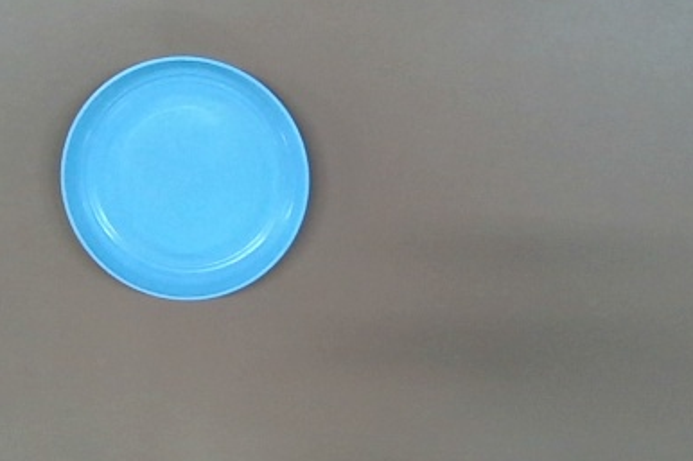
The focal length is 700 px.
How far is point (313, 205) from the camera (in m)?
0.587
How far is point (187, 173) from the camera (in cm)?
57.5
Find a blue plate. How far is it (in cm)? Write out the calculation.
Pixel: (185, 174)
Opposite edges: (61, 177), (307, 177)
Size in pixels = 307 - 61 = 246 px
Actual size ≈ 19.8 cm
Distance from the camera = focal length · actual size / size in pixels = 700 · 19.8 / 246 = 56.3 cm
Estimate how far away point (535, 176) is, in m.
0.583
